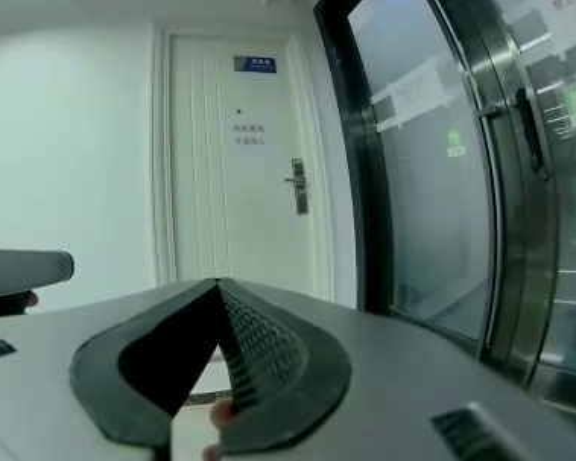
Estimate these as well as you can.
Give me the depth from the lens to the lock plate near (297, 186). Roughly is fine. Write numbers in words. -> Fifty-five inches
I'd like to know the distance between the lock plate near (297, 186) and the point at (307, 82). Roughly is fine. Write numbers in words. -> Twenty-seven inches
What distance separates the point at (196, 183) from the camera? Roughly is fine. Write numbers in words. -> Forty-five inches
